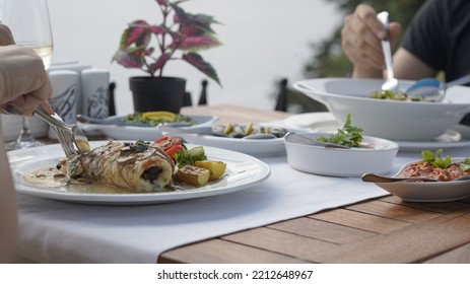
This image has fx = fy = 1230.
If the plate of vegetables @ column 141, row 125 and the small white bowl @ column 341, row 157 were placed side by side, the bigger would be the plate of vegetables.
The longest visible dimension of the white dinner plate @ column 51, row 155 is 30 cm.
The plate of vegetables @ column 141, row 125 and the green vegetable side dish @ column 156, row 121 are 3 cm apart.
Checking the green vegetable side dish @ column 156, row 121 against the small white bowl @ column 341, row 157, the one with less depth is the small white bowl.
